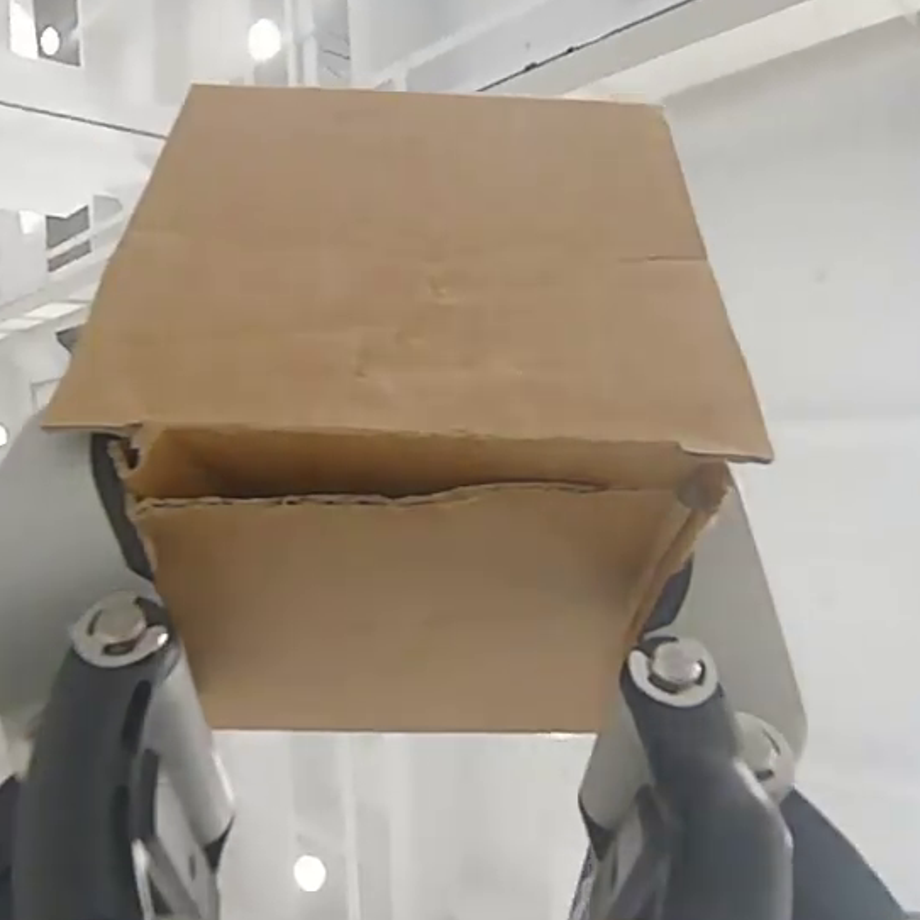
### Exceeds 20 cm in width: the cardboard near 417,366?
nope

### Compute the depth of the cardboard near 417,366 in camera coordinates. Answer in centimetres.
Its depth is about 10 cm.

